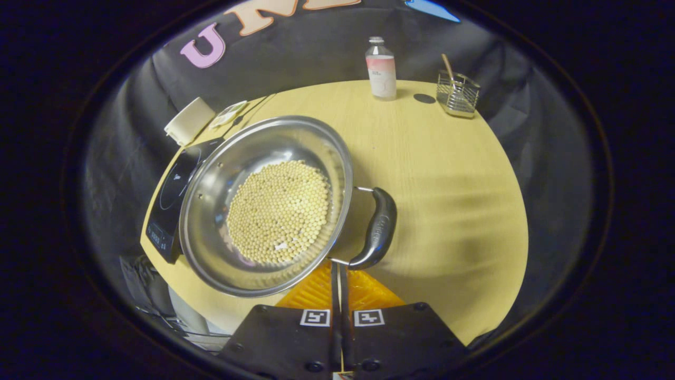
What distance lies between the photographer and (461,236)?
175mm

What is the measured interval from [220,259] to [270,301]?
101mm

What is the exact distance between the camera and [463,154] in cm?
23.2

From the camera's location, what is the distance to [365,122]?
31.2 centimetres

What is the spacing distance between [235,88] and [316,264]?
73.4 cm

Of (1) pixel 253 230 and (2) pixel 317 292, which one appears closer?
(2) pixel 317 292

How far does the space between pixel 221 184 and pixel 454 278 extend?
40.3cm

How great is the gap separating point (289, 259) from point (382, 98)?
41.4 centimetres

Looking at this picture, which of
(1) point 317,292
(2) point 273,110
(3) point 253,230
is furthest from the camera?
(2) point 273,110

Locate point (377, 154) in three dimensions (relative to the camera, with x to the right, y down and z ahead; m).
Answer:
(0.064, -0.073, 0.264)

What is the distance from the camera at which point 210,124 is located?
18.83 inches

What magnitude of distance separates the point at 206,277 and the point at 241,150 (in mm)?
237

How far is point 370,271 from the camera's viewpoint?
0.595 feet

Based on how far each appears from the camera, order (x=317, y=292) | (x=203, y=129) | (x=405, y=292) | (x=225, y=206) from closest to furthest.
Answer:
(x=317, y=292) → (x=405, y=292) → (x=225, y=206) → (x=203, y=129)

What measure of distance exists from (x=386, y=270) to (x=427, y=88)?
1.742ft

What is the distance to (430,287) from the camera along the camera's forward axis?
0.505 feet

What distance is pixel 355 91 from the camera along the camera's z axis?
39.0cm

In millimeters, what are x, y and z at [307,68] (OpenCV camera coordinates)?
(-98, -455, 394)

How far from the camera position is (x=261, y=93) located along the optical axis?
19.38 inches

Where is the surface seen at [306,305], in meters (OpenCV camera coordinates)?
(-0.018, 0.071, 0.075)

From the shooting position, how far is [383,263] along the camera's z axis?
0.18 meters

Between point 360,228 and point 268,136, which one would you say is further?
point 268,136

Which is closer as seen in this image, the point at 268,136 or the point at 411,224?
the point at 411,224
